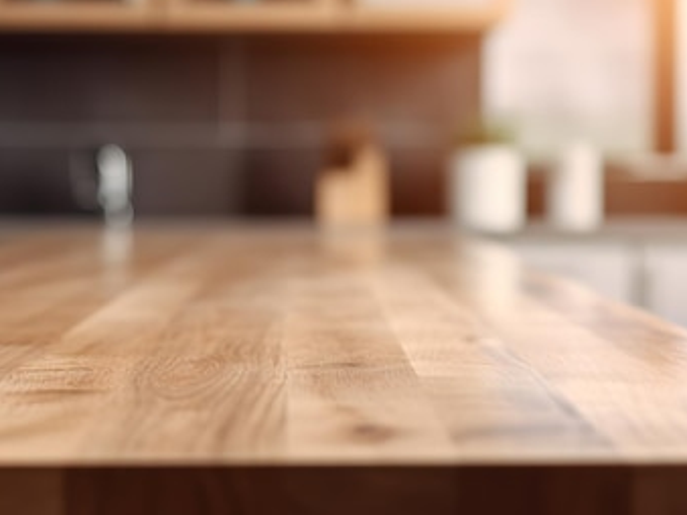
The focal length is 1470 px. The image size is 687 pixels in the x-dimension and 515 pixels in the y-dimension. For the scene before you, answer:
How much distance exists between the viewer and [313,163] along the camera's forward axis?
4.43 metres

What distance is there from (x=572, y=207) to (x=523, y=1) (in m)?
0.77

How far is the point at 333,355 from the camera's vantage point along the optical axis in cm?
108

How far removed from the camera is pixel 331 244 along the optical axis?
2982mm

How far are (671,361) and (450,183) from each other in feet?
10.7

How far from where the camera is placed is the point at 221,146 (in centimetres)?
441

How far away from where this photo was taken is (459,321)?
1.32 m

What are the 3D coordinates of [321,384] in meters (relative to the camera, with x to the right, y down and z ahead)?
(-0.01, 0.08, 0.93)

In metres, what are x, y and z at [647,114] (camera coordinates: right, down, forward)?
(0.93, -0.44, 4.51)

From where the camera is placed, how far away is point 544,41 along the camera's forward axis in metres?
4.50

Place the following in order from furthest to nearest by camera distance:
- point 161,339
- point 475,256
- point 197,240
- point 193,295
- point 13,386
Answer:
1. point 197,240
2. point 475,256
3. point 193,295
4. point 161,339
5. point 13,386

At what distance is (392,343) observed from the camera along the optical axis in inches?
45.5

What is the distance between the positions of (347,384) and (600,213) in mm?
3528

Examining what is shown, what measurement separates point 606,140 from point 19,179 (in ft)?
5.87

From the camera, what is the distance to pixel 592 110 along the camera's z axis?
4509 mm

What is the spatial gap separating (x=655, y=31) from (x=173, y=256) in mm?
2481

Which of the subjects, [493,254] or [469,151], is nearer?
[493,254]

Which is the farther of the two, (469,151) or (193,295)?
(469,151)

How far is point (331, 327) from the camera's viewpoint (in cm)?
128

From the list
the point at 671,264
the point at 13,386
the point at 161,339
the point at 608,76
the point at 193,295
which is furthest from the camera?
the point at 608,76

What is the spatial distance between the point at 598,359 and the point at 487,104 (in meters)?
3.43

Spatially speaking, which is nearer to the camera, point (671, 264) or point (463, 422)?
point (463, 422)

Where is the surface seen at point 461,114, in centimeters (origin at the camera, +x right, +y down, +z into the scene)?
(35, -43, 443)
